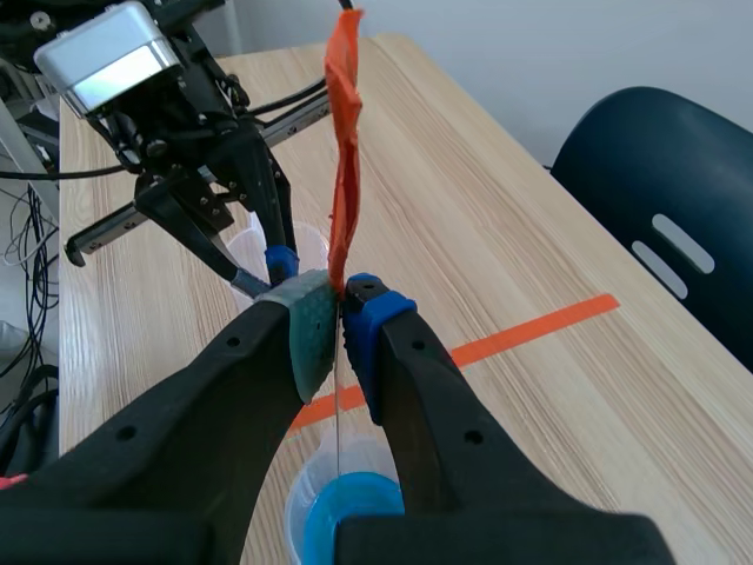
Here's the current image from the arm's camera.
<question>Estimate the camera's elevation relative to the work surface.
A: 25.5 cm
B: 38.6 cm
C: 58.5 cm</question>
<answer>B</answer>
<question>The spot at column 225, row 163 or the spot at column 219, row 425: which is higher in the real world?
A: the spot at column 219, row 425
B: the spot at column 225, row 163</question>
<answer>A</answer>
